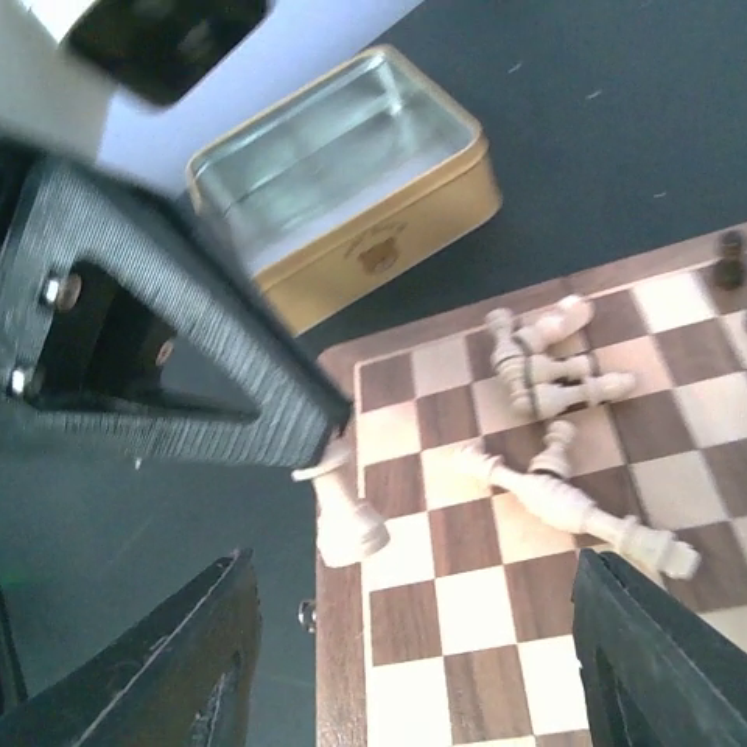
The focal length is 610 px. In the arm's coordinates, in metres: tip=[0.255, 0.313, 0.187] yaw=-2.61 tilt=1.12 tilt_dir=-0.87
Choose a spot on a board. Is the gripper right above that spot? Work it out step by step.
Board: pixel (447, 641)
Going straight down, the gripper lands at: (556, 720)
Offset right in the picture ≈ -0.039 m
Offset up in the picture ≈ 0.029 m
Picture right, in the arm's axes = (cos(yaw), sin(yaw)) = (cos(-2.61), sin(-2.61)) = (-0.862, -0.507)
Picture up, in the arm's axes = (-sin(yaw), cos(yaw)) = (0.507, -0.862)
Move = offset right * picture right + offset up * picture up = -0.039 * (-0.862, -0.507) + 0.029 * (0.507, -0.862) = (0.048, -0.005) m
Goal = tip + move = (0.255, 0.313) + (0.048, -0.005) = (0.303, 0.308) m
Distance to move = sqrt(0.048^2 + (-0.005)^2) = 0.048 m
Lined up (within 0.02 m)? 0.048 >= 0.02, so no
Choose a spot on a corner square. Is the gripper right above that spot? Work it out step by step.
Corner square: pixel (402, 610)
Going straight down, the gripper lands at: (556, 720)
Offset right in the picture ≈ -0.058 m
Offset up in the picture ≈ 0.042 m
Picture right, in the arm's axes = (cos(yaw), sin(yaw)) = (cos(-2.61), sin(-2.61)) = (-0.862, -0.507)
Picture up, in the arm's axes = (-sin(yaw), cos(yaw)) = (0.507, -0.862)
Move = offset right * picture right + offset up * picture up = -0.058 * (-0.862, -0.507) + 0.042 * (0.507, -0.862) = (0.071, -0.007) m
Goal = tip + move = (0.255, 0.313) + (0.071, -0.007) = (0.326, 0.306) m
Distance to move = sqrt(0.071^2 + (-0.007)^2) = 0.071 m
Lined up (within 0.02 m)? 0.071 >= 0.02, so no
